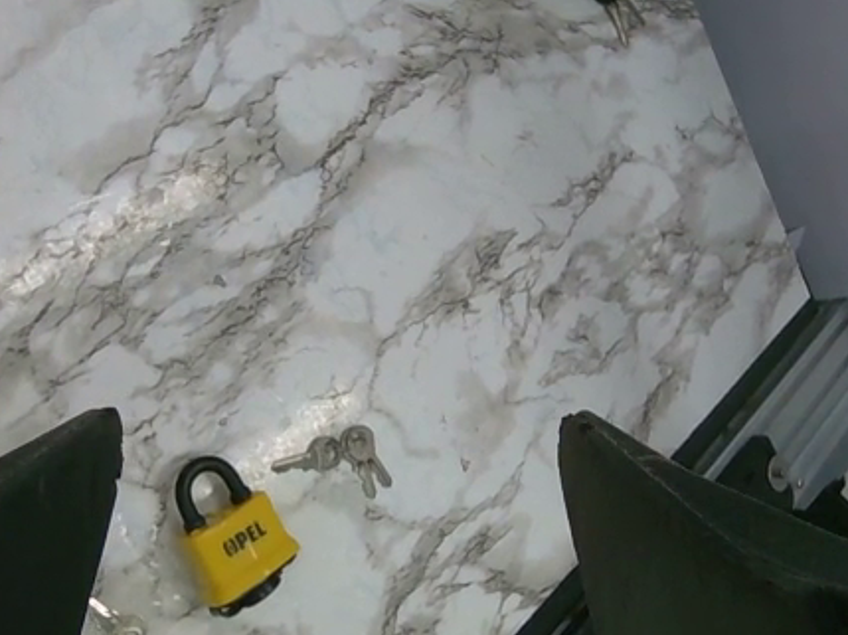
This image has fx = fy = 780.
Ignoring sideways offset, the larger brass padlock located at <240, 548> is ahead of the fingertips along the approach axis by 7cm.
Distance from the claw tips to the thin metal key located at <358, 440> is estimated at 28cm.
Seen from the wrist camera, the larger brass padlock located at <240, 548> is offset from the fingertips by 5cm to the left.
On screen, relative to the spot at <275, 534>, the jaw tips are higher.
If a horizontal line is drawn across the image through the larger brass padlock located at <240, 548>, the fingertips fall above it.
